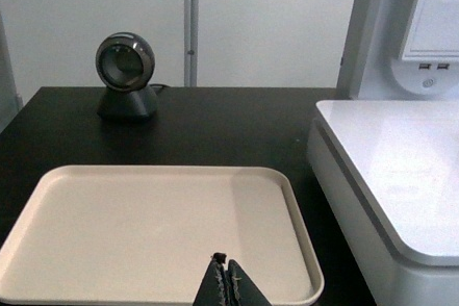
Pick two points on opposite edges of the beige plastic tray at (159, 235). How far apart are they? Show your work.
True size ≈ 30.3 cm
Edge pixels: (9, 233), (308, 238)
Size in the image = √((308 − 9)² + (238 − 233)²) = 299 px
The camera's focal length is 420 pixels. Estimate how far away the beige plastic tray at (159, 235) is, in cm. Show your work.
Depth = focal length × true size ÷ size in the image = 420 × 30.3 ÷ 299 = 42.6 cm
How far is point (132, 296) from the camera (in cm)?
37.1
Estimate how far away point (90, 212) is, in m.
0.473
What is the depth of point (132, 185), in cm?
52.1
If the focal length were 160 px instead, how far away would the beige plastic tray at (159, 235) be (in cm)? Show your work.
Depth = focal length × true size ÷ size in the image = 160 × 30.3 ÷ 299 = 16.2 cm
